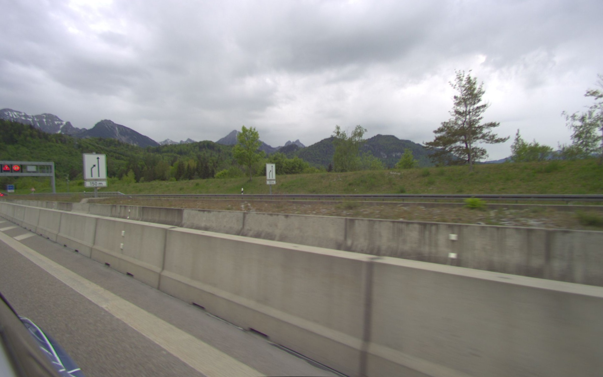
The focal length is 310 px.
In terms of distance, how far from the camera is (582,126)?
26190 mm

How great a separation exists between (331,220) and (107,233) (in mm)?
4801

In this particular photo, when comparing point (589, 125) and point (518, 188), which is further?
point (589, 125)

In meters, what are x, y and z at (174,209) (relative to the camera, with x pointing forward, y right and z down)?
(11.93, -4.67, 0.80)

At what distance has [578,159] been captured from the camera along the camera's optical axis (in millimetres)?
21974

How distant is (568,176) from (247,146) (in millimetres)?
30723

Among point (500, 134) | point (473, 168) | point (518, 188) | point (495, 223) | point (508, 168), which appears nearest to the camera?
point (495, 223)

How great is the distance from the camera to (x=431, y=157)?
32.9 meters

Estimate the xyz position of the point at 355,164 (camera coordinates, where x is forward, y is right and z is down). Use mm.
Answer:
(36951, 6897, -2622)

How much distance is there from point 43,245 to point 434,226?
10.3 m

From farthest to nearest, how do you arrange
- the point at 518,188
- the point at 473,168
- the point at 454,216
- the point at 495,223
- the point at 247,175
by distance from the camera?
the point at 247,175, the point at 473,168, the point at 518,188, the point at 454,216, the point at 495,223

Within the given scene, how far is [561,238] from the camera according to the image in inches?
179

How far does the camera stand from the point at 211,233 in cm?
999

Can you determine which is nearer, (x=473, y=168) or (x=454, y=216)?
(x=454, y=216)

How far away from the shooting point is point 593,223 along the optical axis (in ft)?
15.7

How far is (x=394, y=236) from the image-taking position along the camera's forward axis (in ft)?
20.2

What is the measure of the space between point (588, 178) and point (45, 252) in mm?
26524

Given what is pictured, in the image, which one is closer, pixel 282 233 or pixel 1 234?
pixel 282 233

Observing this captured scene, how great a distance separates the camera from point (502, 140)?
2746 cm

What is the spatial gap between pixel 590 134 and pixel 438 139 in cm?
1151

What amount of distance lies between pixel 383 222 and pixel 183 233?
7.43m

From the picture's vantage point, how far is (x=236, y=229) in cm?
929

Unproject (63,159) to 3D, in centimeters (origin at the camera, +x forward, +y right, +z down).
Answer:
(1907, -1422, -164)
